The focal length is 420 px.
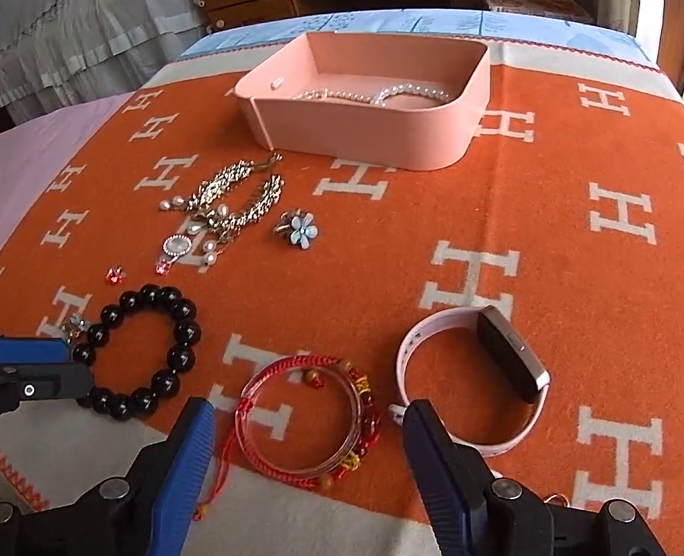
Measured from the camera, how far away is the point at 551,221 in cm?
21.7

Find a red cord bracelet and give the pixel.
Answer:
(309,418)

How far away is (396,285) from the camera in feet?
0.69

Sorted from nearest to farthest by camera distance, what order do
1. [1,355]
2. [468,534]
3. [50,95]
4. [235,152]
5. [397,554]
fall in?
1. [468,534]
2. [397,554]
3. [1,355]
4. [235,152]
5. [50,95]

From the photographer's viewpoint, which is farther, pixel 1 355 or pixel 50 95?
pixel 50 95

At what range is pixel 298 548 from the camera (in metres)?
0.14

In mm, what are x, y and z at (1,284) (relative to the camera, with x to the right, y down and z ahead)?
(-329, -1, 302)

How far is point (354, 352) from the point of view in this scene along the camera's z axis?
0.19 meters

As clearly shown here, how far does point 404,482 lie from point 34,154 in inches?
45.08

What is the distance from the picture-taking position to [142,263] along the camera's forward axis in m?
0.26

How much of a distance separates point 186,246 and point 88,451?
0.14 m

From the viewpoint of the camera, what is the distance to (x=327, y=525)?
0.15 meters

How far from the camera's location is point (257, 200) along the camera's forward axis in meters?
0.27

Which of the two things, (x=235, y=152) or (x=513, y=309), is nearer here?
(x=513, y=309)

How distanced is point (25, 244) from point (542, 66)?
0.55m

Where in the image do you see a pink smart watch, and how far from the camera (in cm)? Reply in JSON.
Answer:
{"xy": [480, 377], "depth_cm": 17.3}

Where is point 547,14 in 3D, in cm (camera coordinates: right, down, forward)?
(45.8, -57.9, 68.6)

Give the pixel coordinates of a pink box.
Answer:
[369, 105]

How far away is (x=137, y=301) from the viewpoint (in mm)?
232

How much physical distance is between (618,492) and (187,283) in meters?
0.26
